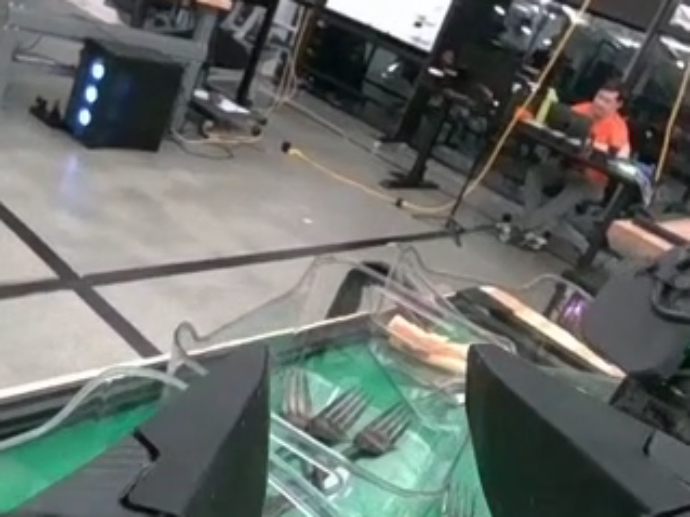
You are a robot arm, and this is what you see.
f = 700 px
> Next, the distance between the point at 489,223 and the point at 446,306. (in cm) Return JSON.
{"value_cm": 392.2}
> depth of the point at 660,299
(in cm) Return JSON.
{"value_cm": 43.4}
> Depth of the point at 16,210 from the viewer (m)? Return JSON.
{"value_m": 2.443}
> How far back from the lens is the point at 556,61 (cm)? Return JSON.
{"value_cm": 451.7}
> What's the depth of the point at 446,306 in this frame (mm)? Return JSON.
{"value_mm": 843}
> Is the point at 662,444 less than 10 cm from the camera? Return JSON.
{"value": true}
